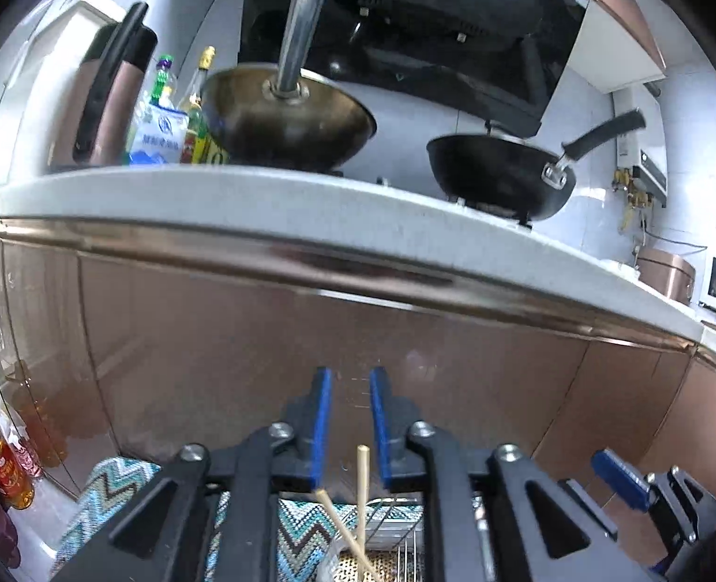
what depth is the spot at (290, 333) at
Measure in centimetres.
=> Around 22.1 centimetres
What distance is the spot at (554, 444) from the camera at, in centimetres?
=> Around 29.6 centimetres
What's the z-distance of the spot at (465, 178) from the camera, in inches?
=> Around 18.3 inches
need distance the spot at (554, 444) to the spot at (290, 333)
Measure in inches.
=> Around 15.4 inches
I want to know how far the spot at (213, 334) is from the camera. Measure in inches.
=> Around 8.5 inches
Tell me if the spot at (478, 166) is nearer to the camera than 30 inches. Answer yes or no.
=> Yes
